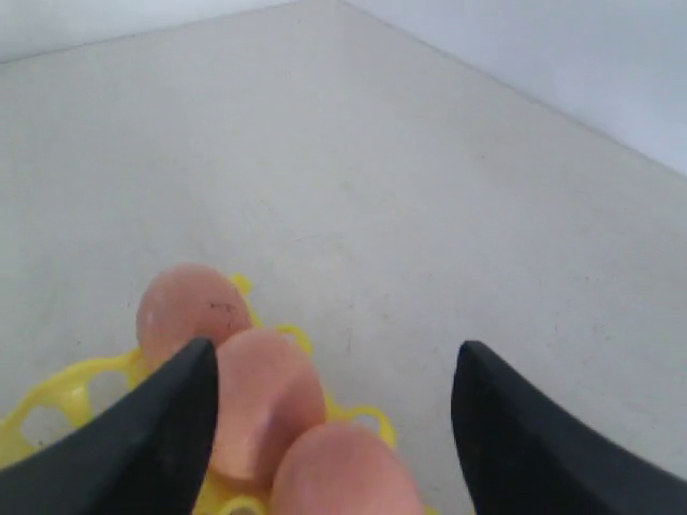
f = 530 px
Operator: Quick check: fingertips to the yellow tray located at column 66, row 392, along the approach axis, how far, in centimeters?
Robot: Close to 7.4 cm.
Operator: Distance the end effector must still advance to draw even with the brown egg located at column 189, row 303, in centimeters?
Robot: Approx. 7.0 cm.
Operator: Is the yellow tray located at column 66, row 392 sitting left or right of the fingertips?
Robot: Easy: left.
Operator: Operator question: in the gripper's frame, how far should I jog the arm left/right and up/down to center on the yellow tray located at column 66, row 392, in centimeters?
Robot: Go 10.7 cm to the left and 5.9 cm down.
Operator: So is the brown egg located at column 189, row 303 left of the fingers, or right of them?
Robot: It's left for the brown egg located at column 189, row 303.
